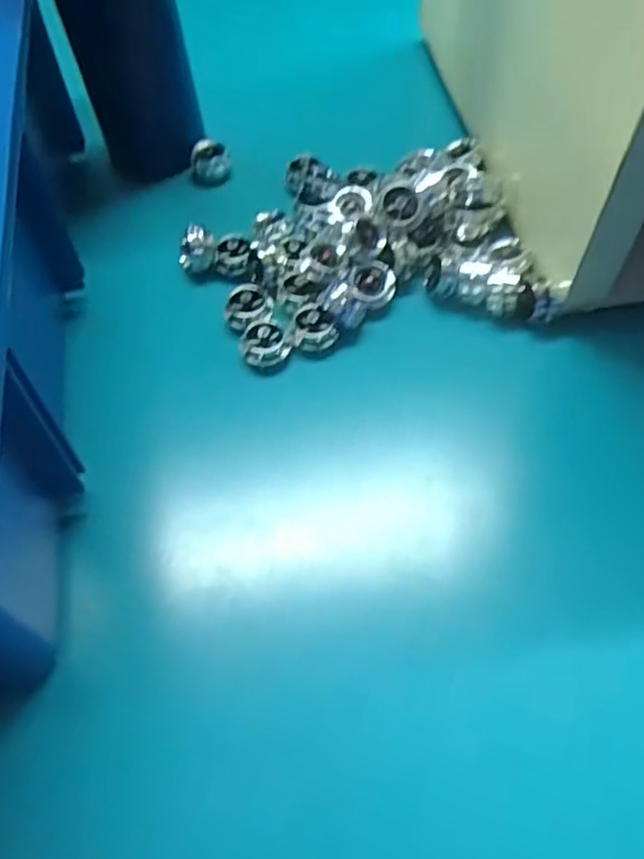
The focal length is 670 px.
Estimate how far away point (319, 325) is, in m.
0.337
